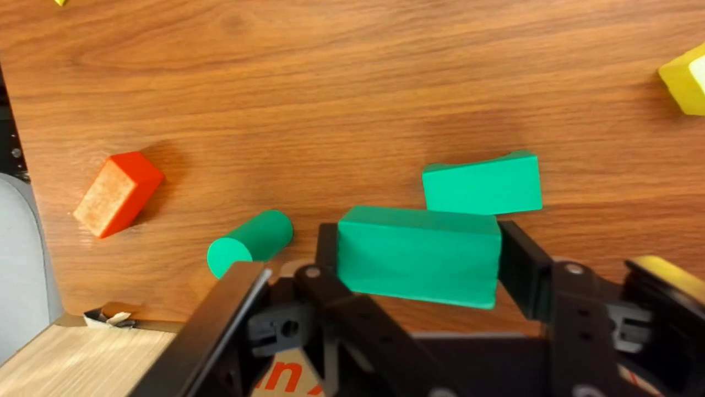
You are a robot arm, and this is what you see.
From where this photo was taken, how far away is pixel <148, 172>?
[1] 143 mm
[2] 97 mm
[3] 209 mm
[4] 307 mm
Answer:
[4] 307 mm
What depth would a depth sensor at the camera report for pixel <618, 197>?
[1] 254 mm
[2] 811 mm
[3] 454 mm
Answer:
[1] 254 mm
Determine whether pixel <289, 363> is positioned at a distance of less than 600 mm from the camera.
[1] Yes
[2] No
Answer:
[1] Yes
